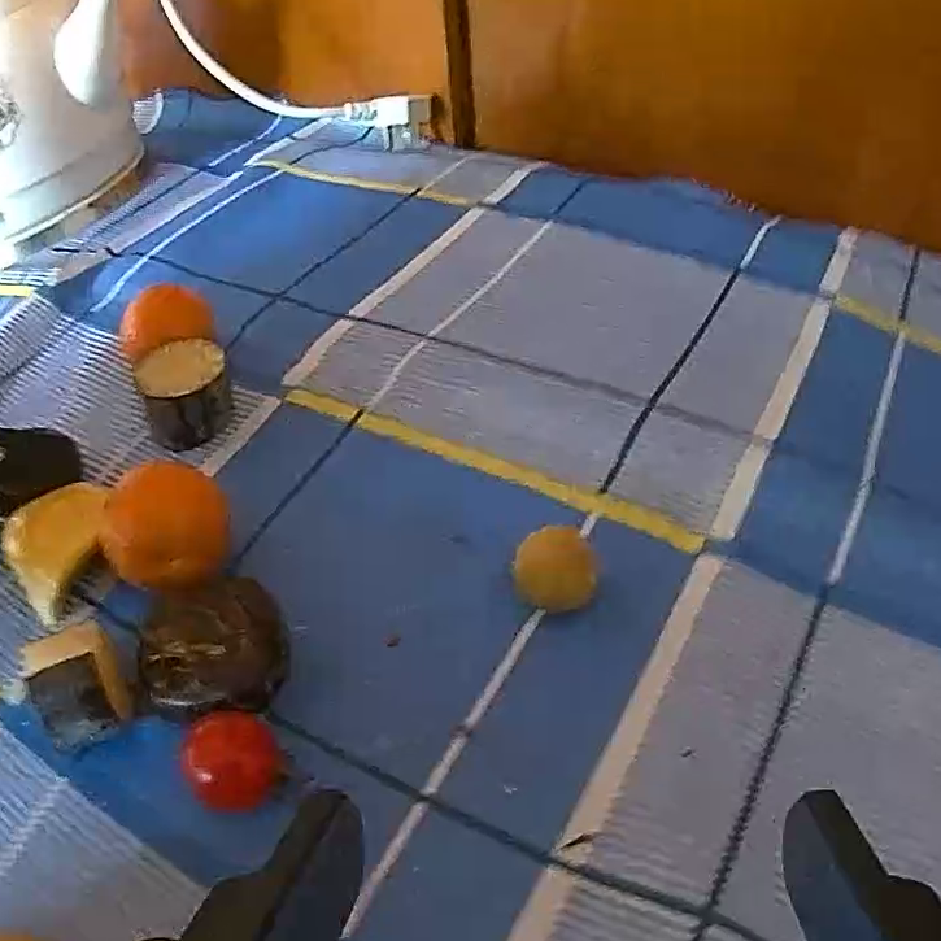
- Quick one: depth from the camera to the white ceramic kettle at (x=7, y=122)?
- Approx. 299 millimeters.
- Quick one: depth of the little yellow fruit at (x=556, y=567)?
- Approx. 222 millimeters.
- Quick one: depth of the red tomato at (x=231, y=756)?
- Approx. 180 millimeters.
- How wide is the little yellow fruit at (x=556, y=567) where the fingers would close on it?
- Approx. 24 millimeters.
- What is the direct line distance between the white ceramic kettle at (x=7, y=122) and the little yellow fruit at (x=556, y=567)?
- Approx. 400 millimeters.
